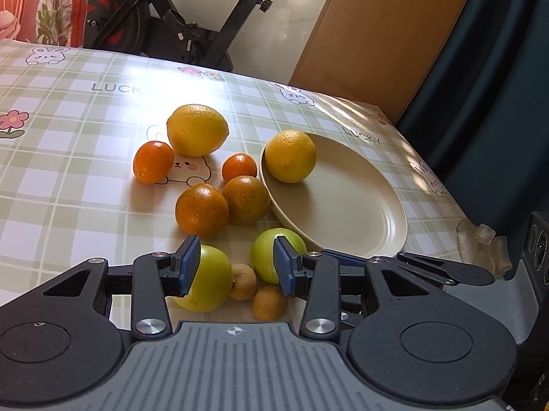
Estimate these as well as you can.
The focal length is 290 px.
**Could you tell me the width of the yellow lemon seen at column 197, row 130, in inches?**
2.5 inches

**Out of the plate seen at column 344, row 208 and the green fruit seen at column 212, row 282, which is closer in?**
The green fruit

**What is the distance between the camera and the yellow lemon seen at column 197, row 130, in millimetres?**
271 millimetres

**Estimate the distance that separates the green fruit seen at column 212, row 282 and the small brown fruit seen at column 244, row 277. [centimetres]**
3.1 centimetres

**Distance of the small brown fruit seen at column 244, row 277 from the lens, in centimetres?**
19.4 centimetres

